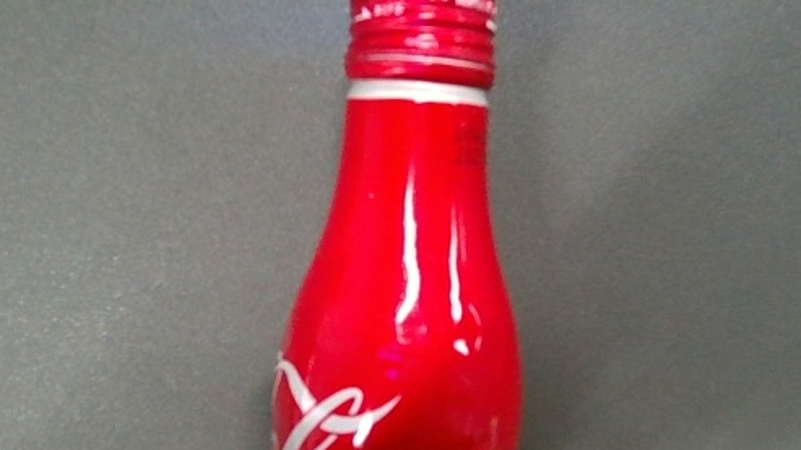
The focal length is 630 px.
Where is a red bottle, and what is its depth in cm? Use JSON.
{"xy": [403, 322], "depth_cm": 10.3}
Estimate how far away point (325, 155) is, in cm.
14.4
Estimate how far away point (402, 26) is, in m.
0.101
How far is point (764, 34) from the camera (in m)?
0.142
